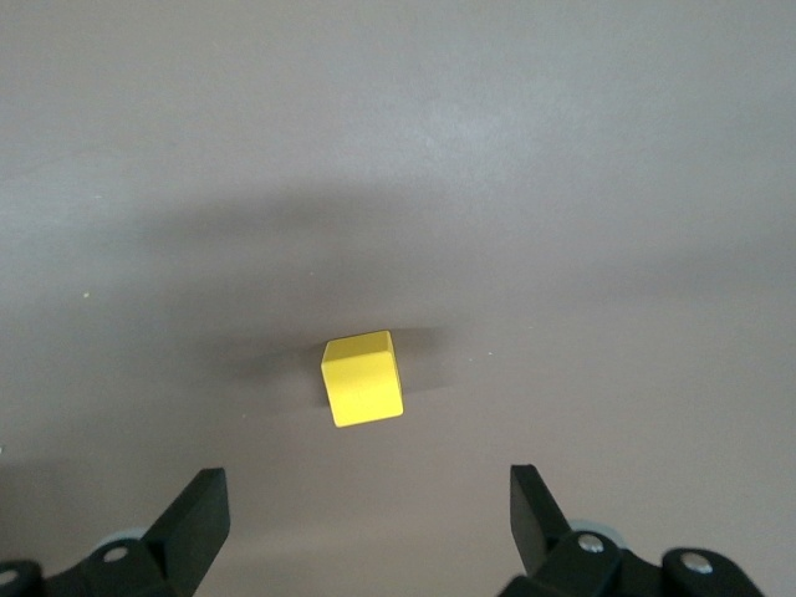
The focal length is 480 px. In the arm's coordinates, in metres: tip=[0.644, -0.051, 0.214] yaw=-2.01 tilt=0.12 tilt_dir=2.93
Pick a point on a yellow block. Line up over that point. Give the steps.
Yellow block: pixel (357, 366)
Where the gripper would land: (376, 312)
Gap right in the picture ≈ -0.014 m
Gap up in the picture ≈ -0.025 m
Picture right, in the arm's axes = (cos(yaw), sin(yaw)) = (cos(-2.01), sin(-2.01)) = (-0.425, -0.905)
Picture up, in the arm's axes = (-sin(yaw), cos(yaw)) = (0.905, -0.425)
Move = gap right · picture right + gap up · picture up = -0.014 · (-0.425, -0.905) + (-0.025) · (0.905, -0.425) = (-0.017, 0.023) m
New position = tip + move = (0.644, -0.051) + (-0.017, 0.023) = (0.627, -0.028) m
Distance to move = √((-0.017)² + 0.023²) = 0.029 m
Already lined up (within 0.02 m)? 0.029 ≥ 0.02, so no
